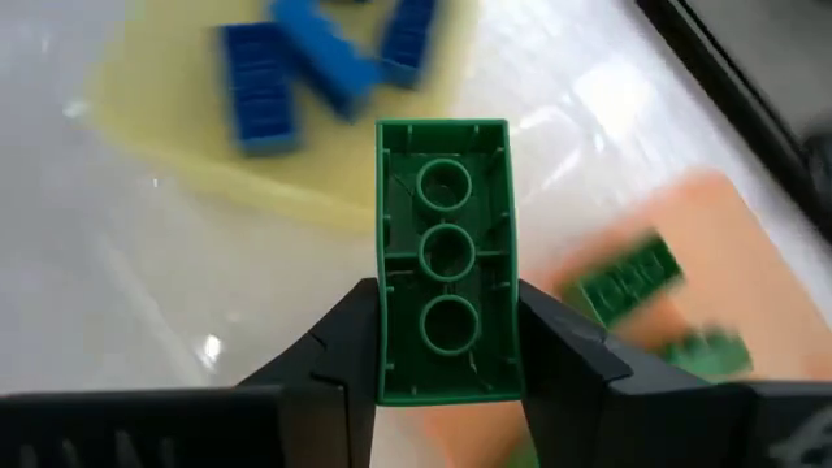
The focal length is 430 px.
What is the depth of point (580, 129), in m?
0.280
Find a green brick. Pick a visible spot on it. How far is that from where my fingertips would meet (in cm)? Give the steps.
Where the fingertips would meet: at (454, 302), depth ≈ 10.9 cm
Green brick: at (445, 260), depth ≈ 10.1 cm
Ahead = object depth - fingertip depth = 10.1 - 10.9 = -0.8 cm
Right of the fingertips ≈ -0.3 cm
Down from the fingertips ≈ -1.1 cm
Straight-line distance = √(ahead² + right² + down²) = √((-0.8)² + (-0.3)² + (-1.1)²) = 1.4 cm
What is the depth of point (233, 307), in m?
0.203
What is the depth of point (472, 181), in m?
0.109
